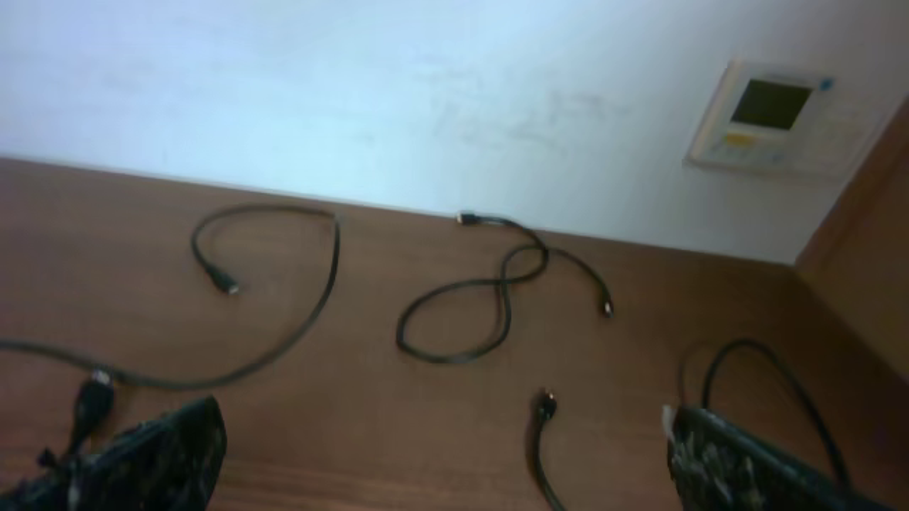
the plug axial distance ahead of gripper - 23.8 centimetres.
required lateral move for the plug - Right.
